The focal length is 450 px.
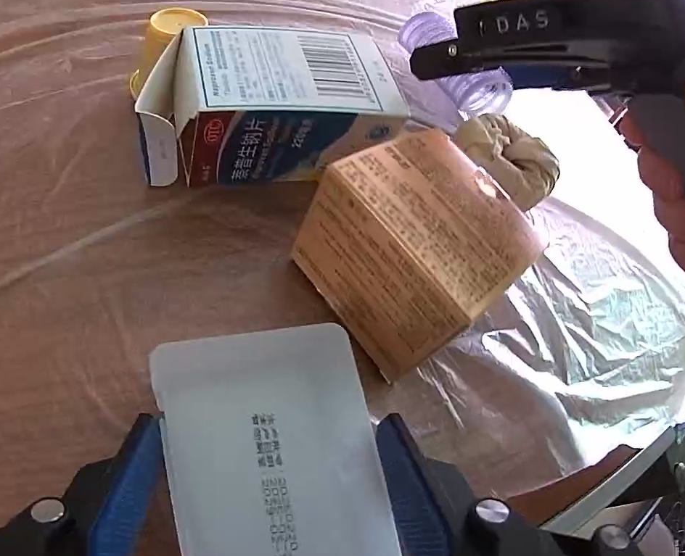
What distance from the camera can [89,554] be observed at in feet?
0.182

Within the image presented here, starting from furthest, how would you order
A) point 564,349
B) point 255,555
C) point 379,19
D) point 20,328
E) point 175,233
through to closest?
point 379,19, point 564,349, point 175,233, point 20,328, point 255,555

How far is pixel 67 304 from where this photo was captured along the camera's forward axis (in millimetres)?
122

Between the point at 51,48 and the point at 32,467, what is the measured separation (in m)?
0.213

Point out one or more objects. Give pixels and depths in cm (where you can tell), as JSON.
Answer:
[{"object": "flat white plastic tray", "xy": [271, 470], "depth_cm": 9.5}, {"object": "yellow cup", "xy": [162, 42]}, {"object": "brown carton", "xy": [416, 249], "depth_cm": 11.6}]

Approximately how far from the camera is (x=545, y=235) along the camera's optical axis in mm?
219

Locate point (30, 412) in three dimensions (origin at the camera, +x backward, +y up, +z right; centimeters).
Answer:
(-10.2, -3.8, -9.0)

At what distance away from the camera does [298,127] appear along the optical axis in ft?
0.477

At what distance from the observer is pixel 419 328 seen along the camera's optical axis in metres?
0.123

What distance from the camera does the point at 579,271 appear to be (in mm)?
216

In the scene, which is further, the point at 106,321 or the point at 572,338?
the point at 572,338

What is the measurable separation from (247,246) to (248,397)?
0.073 m

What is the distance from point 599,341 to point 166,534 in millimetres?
206

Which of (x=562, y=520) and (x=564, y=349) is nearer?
(x=562, y=520)

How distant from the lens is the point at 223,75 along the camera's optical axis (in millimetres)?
130

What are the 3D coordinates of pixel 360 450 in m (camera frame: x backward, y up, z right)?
(-0.101, -0.041, 0.005)

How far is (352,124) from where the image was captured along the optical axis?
0.494ft

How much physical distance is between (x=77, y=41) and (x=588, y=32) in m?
0.241
